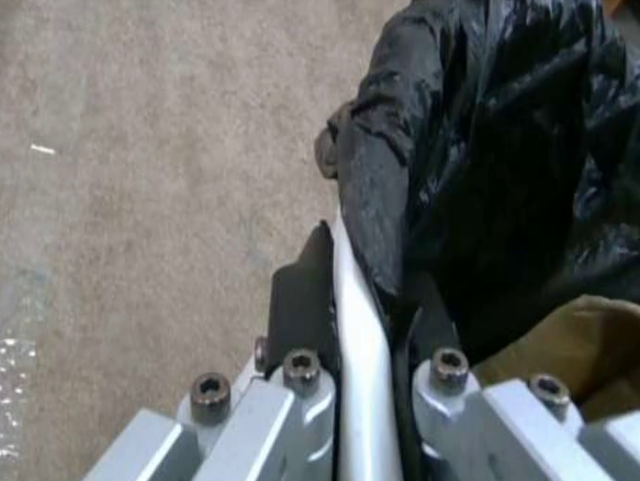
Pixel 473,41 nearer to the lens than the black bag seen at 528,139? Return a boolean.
true

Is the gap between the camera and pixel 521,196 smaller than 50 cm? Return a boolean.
true

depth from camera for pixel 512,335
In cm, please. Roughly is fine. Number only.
22

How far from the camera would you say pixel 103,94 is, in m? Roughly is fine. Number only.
0.59

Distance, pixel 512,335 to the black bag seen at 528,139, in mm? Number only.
77

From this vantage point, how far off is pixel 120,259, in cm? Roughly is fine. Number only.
50

